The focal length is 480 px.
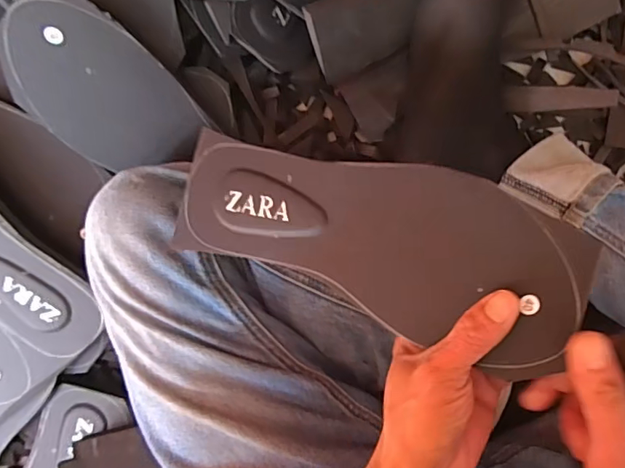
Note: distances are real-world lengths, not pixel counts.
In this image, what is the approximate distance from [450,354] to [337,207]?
4.40 inches

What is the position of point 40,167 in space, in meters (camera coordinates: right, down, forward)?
(-0.216, -0.053, 0.454)

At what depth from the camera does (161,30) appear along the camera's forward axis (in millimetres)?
407

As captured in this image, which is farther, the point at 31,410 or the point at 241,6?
the point at 31,410

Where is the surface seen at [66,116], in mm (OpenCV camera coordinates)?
(-179, -88, 417)

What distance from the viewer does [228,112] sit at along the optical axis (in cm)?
44.2

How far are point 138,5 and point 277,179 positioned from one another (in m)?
0.189

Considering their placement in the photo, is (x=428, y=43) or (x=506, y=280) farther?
(x=428, y=43)

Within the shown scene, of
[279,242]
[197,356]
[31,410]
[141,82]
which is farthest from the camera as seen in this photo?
[31,410]

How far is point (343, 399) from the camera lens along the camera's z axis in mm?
375

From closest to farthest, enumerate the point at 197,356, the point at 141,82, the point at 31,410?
the point at 197,356, the point at 141,82, the point at 31,410

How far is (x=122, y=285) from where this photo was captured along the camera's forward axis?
0.360 metres

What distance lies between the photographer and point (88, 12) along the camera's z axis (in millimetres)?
379

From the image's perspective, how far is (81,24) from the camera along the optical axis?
1.266ft

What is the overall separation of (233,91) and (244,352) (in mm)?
225

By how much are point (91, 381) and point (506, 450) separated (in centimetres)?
37.6

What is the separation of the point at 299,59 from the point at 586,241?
0.294 meters

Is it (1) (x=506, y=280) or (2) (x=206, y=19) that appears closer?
(1) (x=506, y=280)

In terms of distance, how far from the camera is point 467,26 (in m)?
0.374

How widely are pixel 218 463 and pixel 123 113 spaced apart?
0.911 feet

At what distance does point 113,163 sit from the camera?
1.434 ft

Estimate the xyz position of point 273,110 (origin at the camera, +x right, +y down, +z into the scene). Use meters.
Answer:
(-0.031, -0.111, 0.458)

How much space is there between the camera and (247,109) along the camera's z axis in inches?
17.78
